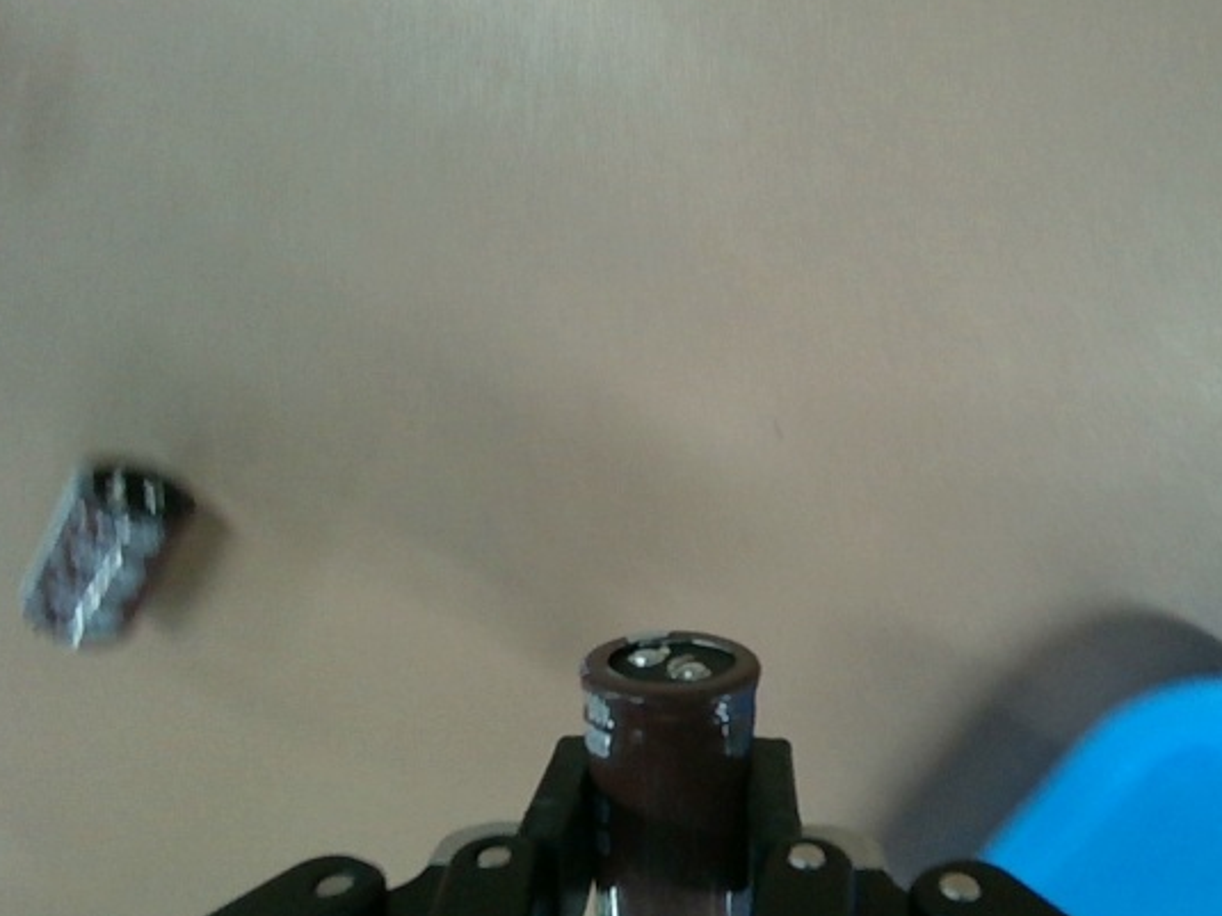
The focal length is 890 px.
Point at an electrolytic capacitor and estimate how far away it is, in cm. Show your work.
Position in the image: (117, 521)
Edge pixels: (53, 637), (145, 471)
Size in pixels = √((145 − 53)² + (637 − 471)²) = 190 px
Actual size ≈ 5.1 cm
Distance from the camera = focal length × actual size / size in pixels = 890 × 5.1 / 190 = 23.9 cm
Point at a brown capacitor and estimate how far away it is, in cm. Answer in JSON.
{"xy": [670, 693], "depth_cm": 13.2}
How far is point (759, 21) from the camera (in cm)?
20.7
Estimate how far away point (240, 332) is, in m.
0.24
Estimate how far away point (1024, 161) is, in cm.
20.7
